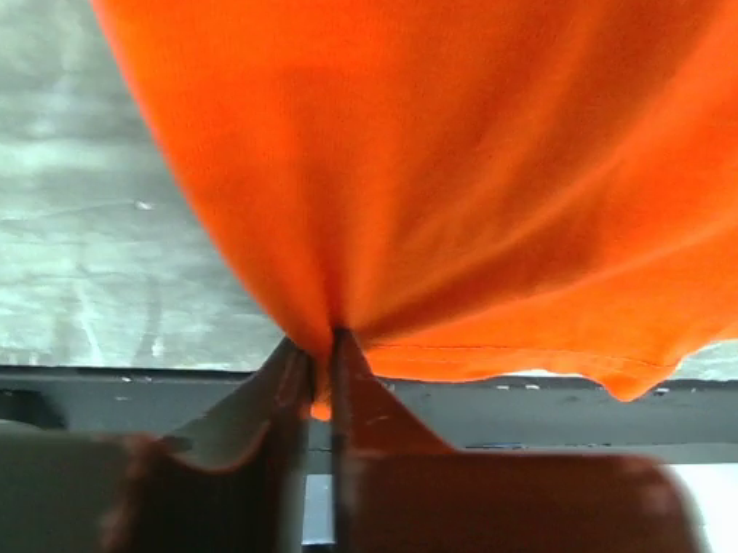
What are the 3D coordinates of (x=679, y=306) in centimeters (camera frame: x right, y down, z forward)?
(7.4, 0.7, 13.8)

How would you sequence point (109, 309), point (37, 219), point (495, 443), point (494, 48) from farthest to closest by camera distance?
point (495, 443) > point (109, 309) > point (37, 219) > point (494, 48)

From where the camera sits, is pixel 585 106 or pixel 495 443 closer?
pixel 585 106

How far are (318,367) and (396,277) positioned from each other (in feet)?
0.078

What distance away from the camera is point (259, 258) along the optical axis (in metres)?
0.106

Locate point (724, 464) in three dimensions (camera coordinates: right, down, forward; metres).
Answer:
(0.201, 0.107, 0.328)

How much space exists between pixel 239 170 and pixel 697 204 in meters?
0.078

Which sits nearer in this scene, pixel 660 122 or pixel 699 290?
pixel 660 122

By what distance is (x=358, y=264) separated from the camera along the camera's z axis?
108 millimetres

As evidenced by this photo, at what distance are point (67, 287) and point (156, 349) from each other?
0.038 metres

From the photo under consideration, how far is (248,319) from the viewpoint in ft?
0.462

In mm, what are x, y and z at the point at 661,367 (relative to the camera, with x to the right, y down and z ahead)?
(82, 26, 163)

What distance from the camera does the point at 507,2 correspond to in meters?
0.067

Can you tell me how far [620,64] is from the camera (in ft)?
0.249

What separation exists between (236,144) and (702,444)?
28.9 cm

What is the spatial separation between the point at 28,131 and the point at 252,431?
0.055 m

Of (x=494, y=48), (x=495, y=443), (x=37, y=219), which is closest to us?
(x=494, y=48)

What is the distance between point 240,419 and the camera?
0.085 metres

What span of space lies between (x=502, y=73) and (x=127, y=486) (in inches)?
2.62

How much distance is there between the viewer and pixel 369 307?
122mm

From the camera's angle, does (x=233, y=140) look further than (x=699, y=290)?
No

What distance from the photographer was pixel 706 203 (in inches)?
3.95

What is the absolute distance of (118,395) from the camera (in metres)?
0.179
